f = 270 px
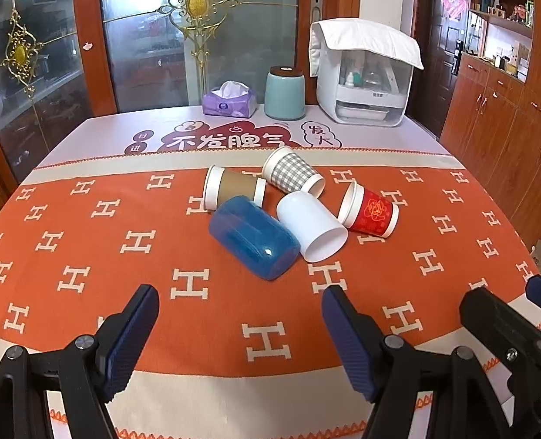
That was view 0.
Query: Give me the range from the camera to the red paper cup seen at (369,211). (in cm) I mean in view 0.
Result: 35.8 cm
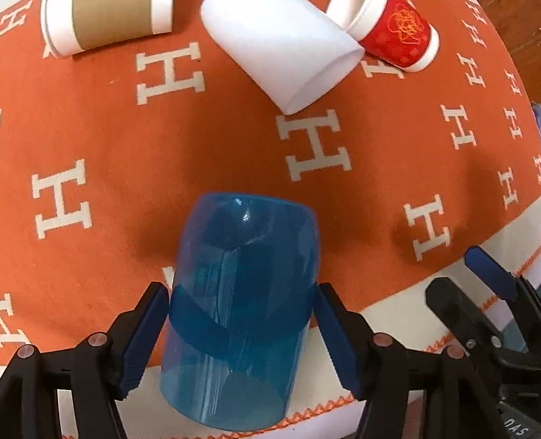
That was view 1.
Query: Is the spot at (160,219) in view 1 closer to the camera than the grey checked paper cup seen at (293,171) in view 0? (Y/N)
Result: Y
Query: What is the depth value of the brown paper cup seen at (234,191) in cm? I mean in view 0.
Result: 36.7 cm
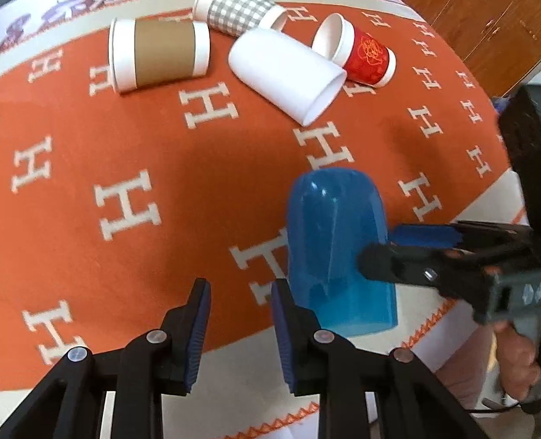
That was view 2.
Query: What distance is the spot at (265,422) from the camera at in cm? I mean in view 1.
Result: 9.9 cm
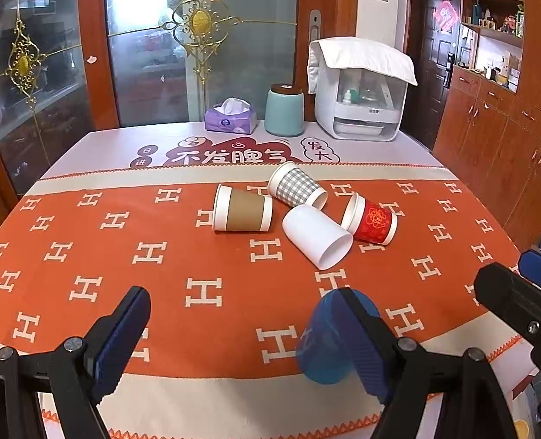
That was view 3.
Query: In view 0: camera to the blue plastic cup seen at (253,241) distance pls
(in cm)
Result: 31.1 cm
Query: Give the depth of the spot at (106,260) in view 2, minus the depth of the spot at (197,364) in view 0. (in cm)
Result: -8.0 cm
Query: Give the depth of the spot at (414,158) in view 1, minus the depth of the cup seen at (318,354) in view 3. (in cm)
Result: -2.9 cm
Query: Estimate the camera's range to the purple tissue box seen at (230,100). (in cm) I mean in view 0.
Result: 66.8 cm
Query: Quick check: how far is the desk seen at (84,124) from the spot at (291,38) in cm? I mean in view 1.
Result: 14.1 cm
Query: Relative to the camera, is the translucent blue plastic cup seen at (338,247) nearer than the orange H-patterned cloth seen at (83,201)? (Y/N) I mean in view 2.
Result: Y
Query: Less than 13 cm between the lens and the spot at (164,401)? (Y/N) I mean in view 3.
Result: N
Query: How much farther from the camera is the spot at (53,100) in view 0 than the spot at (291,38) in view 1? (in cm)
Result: 107.9 cm
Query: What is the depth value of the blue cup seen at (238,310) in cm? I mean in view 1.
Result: 10.0 cm
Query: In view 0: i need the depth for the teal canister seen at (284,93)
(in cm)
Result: 63.9 cm
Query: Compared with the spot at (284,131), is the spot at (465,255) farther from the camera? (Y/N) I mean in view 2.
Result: N
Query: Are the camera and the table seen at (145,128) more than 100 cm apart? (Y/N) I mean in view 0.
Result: N
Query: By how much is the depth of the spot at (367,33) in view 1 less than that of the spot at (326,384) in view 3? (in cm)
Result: 10.3 cm
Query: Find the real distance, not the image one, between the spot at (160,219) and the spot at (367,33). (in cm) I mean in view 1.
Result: 18.6 cm
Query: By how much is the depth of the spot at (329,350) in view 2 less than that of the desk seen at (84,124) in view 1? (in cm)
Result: 6.3 cm
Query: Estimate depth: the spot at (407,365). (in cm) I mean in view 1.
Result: 6.6 cm
